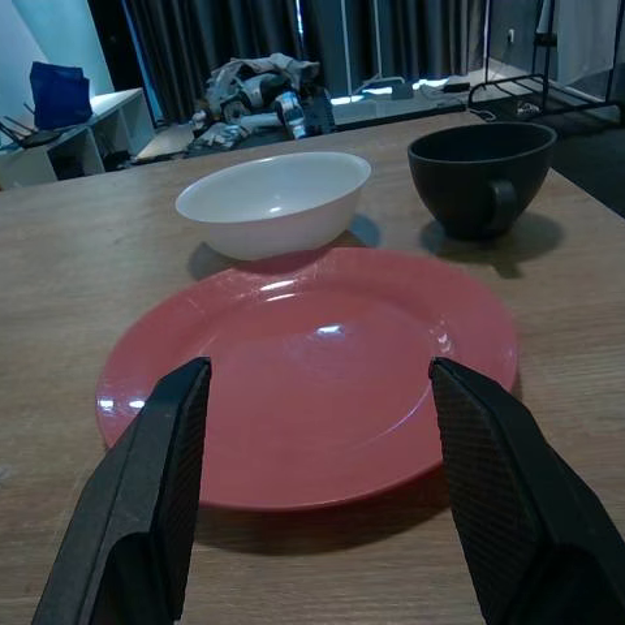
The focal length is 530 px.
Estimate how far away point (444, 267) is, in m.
0.319
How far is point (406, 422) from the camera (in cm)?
22.6
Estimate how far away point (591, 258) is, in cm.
32.6
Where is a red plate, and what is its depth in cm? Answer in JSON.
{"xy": [314, 371], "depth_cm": 27.7}
